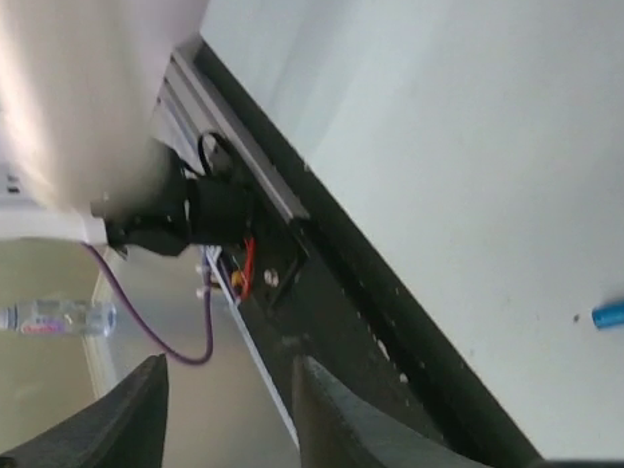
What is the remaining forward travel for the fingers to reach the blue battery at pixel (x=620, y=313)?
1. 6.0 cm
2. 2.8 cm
1.
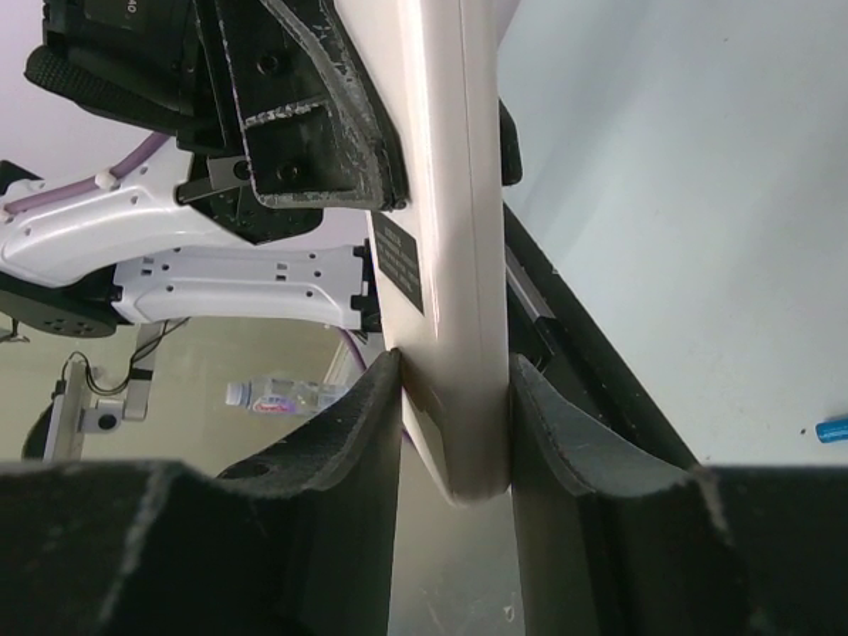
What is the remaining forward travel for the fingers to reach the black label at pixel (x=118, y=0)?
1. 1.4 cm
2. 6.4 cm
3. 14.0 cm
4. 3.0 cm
3.
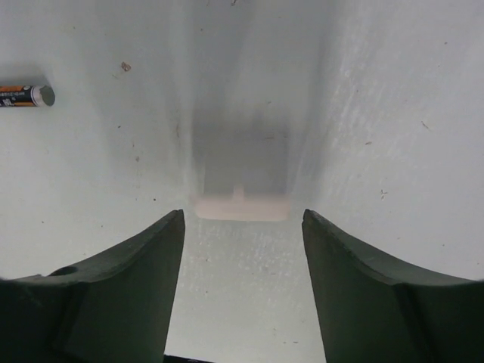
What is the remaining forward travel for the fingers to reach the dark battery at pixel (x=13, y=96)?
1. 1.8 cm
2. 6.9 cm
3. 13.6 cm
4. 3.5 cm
4.
